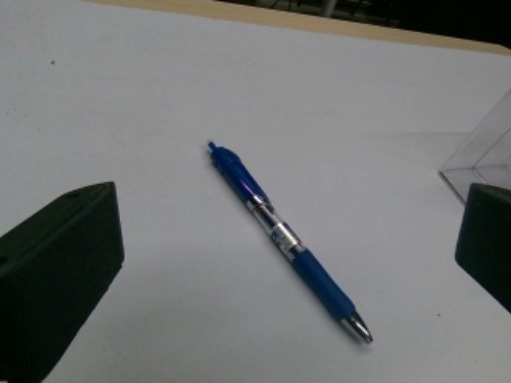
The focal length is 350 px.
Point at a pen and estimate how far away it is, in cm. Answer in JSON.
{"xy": [336, 300], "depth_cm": 17.3}
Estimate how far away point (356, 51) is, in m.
0.392
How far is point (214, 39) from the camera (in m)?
0.326
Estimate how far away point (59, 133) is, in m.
0.208
